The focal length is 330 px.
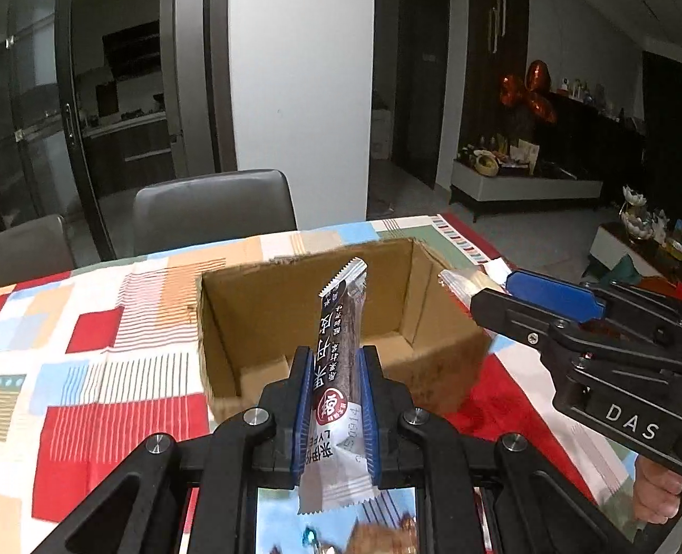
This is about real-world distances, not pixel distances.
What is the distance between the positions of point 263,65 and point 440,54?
2.009m

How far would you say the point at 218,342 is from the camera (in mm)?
305

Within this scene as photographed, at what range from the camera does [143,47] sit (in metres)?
2.220

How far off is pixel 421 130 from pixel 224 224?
2803mm

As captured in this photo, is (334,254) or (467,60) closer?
(334,254)

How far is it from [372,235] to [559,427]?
19.41 inches

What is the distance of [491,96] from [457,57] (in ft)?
1.377

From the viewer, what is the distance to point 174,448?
0.063m

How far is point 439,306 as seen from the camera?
1.100ft

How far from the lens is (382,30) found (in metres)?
2.741

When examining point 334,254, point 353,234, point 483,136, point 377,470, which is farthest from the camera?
point 483,136

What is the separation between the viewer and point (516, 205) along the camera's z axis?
2.532 m

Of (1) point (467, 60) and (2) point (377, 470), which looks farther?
(1) point (467, 60)

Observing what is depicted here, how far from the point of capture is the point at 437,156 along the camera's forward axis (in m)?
2.727

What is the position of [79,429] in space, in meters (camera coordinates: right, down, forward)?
(-0.325, 0.192, 0.272)

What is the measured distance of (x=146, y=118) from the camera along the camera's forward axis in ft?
8.060

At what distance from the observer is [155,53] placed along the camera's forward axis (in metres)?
2.342

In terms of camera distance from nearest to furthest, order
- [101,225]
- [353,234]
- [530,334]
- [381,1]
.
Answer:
1. [530,334]
2. [353,234]
3. [101,225]
4. [381,1]

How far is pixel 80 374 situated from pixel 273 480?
459mm

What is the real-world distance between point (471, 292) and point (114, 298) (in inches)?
22.51

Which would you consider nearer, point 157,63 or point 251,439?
point 251,439

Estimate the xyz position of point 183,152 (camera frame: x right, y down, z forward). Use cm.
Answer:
(-77.8, -61.3, 138.4)

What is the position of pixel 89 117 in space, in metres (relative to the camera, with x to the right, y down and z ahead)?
(-2.813, -1.787, 2.491)
